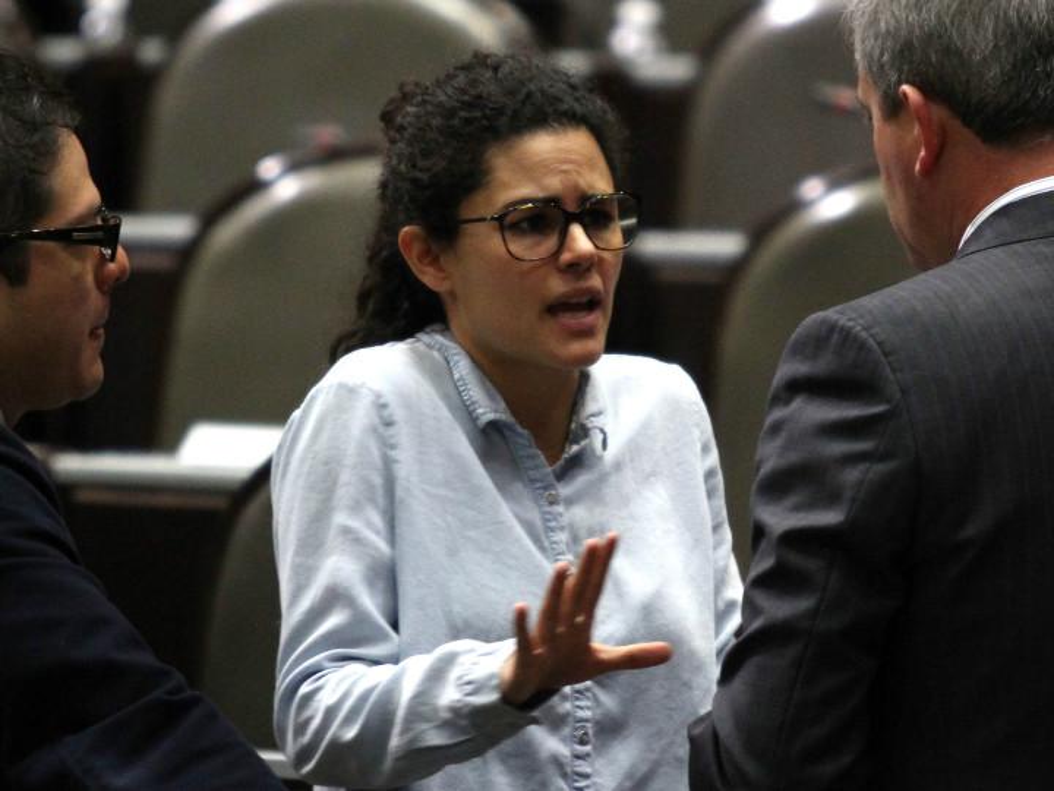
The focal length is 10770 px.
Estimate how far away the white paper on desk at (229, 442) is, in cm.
1019.9
